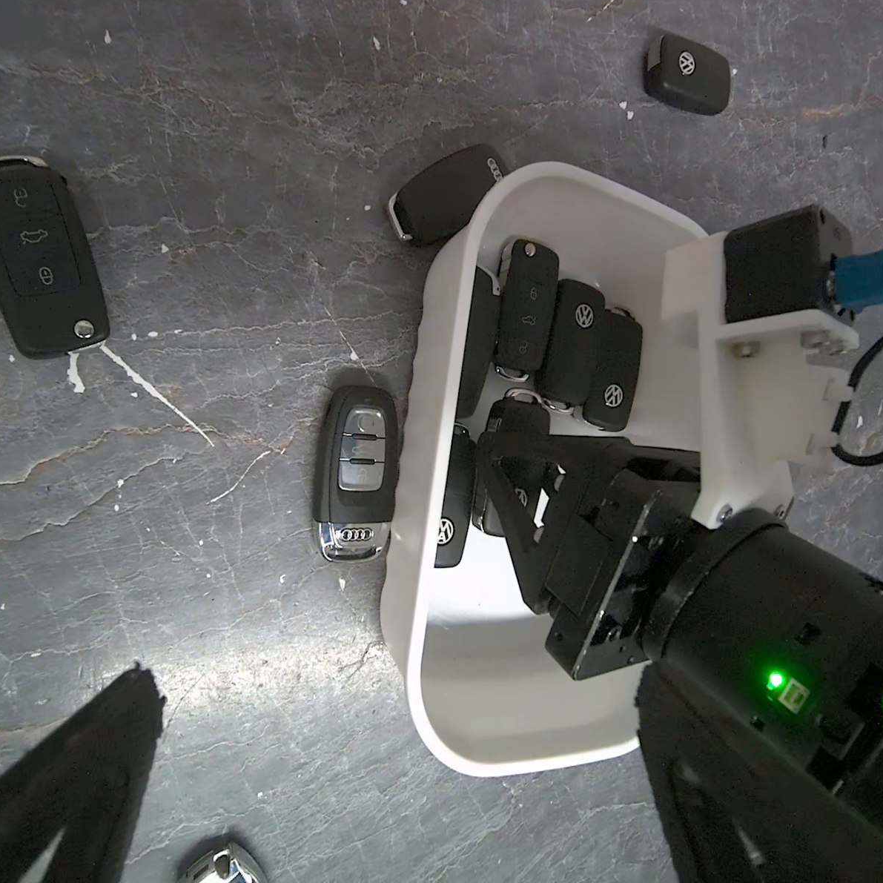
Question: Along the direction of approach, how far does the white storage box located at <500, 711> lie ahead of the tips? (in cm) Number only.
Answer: 9.5

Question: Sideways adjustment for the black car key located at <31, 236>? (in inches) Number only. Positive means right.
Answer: -5.2

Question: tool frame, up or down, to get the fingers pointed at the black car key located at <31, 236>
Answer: up

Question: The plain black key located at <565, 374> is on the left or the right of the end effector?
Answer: right

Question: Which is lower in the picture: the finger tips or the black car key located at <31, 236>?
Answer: the finger tips

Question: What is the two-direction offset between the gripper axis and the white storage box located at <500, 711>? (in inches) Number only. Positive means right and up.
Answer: [+2.0, -5.6]

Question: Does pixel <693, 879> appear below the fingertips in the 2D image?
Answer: yes

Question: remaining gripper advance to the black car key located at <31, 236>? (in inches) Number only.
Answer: 5.0

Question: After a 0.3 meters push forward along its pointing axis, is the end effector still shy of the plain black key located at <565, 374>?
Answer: no

